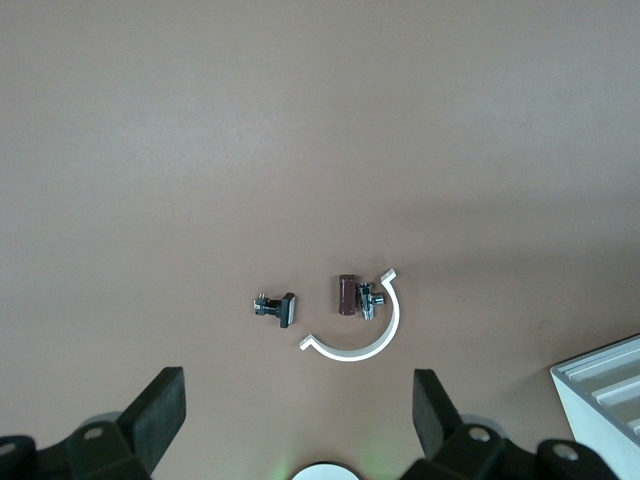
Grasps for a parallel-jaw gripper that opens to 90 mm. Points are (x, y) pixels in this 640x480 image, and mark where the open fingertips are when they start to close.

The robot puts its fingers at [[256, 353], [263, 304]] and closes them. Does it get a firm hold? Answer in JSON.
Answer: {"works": false, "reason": "finger_hits_object"}

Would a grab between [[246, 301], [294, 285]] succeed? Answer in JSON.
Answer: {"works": false, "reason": "slips"}

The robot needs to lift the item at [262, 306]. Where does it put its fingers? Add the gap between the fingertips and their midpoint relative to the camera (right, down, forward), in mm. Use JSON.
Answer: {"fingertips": [[277, 333], [279, 282]], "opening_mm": 88, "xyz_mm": [-73, 105, 636]}

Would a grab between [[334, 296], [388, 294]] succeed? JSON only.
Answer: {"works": false, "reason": "blocked"}

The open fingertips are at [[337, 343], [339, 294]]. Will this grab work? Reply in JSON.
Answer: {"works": false, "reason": "finger_hits_object"}

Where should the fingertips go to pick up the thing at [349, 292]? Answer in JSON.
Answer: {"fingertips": [[349, 319], [369, 274]]}

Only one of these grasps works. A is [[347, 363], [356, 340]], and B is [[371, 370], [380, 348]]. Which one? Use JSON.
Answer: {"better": "A", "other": "finger_hits_object"}

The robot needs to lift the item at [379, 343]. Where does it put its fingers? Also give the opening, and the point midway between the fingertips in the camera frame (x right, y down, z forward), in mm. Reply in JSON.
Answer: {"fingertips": [[372, 324], [392, 352]], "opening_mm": 60, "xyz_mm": [99, 157, 646]}

